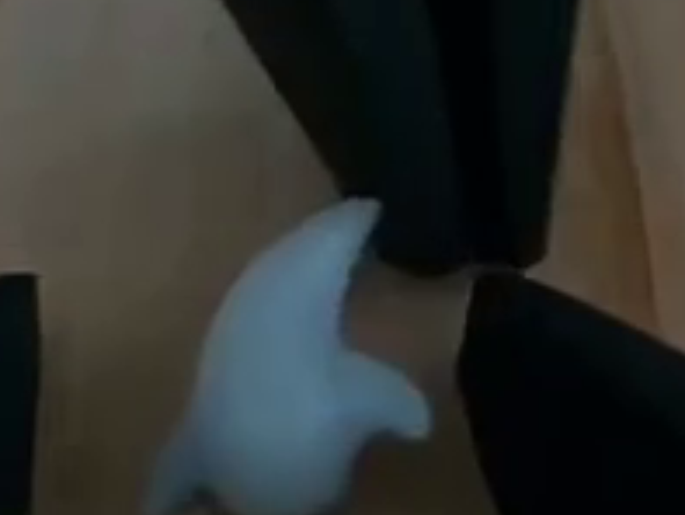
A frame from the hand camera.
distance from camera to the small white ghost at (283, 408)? About 9.2 centimetres
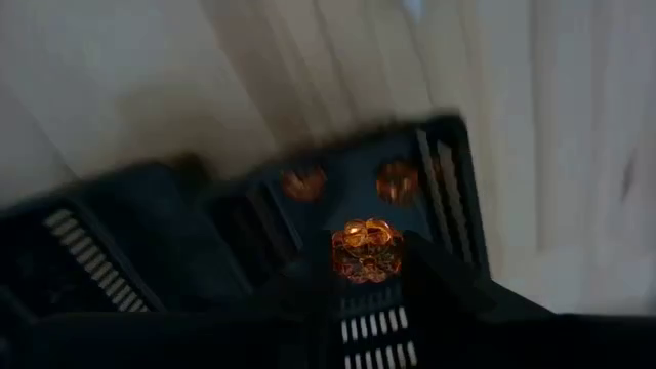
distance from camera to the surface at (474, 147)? About 17.9 centimetres
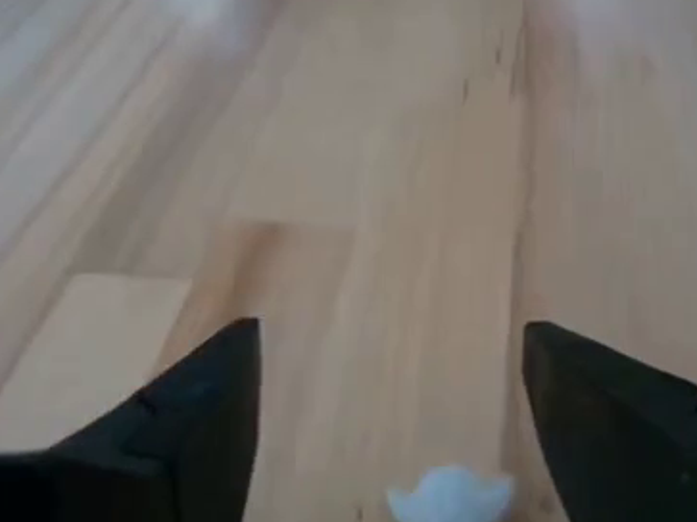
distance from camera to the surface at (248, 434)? About 9.4 centimetres
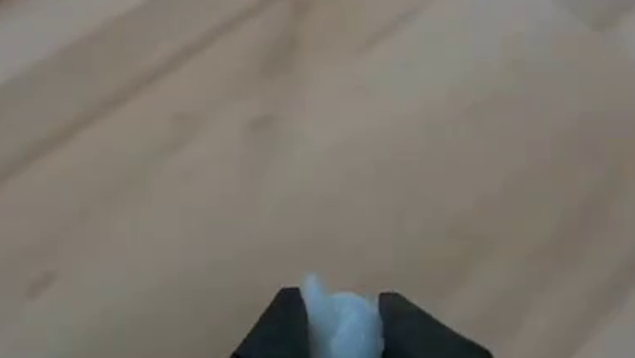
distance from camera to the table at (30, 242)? About 11.4 centimetres
